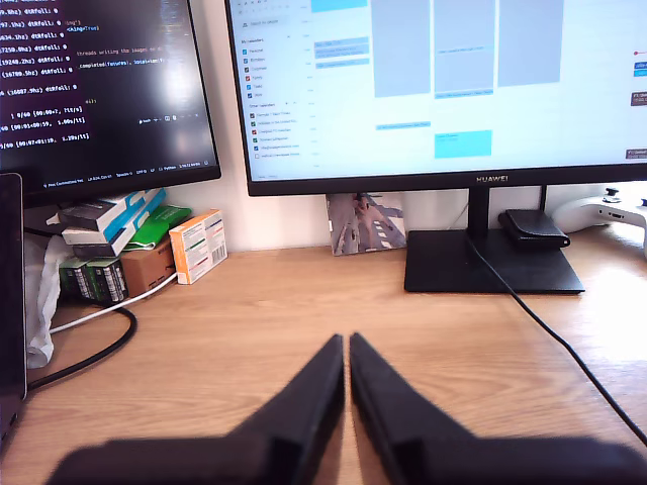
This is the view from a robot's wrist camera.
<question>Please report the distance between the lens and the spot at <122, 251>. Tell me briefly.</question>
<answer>Depth: 22.3 inches.</answer>
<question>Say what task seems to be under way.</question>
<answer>No clear task; the gripper appears idle over a desk.</answer>
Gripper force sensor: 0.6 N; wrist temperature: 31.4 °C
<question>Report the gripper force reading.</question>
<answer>0.6 N</answer>
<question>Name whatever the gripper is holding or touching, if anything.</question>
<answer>Nothing; it looks empty.</answer>
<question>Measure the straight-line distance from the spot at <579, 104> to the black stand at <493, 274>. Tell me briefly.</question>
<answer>Estimated: 7.6 inches.</answer>
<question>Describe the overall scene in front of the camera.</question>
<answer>A wooden desk stands against a white wall, with two monitors showing code and a calendar. Small boxes and packets are piled on the left beside some cables, and a dark pouch and a white controller-like device sit on the right. Two dark gripper fingers reach in from the bottom of the view.</answer>
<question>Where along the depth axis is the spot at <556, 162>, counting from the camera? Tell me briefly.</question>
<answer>Somewhere near 18.2 inches.</answer>
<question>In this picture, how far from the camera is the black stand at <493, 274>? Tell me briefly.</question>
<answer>Approximately 20.3 inches.</answer>
